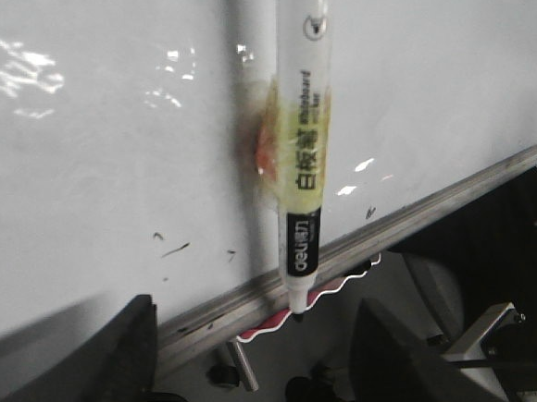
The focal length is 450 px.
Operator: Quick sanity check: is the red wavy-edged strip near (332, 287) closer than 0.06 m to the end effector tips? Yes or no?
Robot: no
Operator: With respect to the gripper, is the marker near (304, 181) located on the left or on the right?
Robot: Right, judging by the image.
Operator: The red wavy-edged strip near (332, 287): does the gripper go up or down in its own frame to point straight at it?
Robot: Move down.
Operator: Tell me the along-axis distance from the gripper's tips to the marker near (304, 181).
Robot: About 0.064 m along the axis.
